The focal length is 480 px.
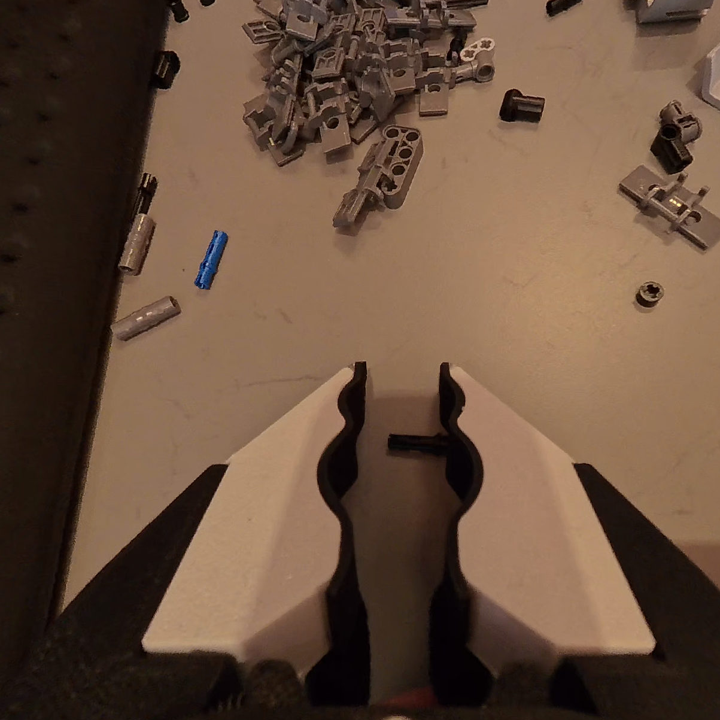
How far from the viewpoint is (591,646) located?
0.056 metres

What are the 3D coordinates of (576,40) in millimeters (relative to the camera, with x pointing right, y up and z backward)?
(91, 128, -206)

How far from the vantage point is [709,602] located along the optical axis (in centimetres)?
6.0

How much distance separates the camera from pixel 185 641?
0.061m

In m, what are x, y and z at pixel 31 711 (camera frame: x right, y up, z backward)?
(-0.037, -0.041, -0.055)

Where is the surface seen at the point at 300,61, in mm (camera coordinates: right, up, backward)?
(-21, 116, -211)

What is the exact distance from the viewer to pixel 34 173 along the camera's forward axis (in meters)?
0.207

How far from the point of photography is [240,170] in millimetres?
217

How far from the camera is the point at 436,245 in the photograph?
18.2 centimetres

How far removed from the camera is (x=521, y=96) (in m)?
0.192

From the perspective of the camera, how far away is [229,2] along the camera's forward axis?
26.0 cm

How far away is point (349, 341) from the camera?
0.174m
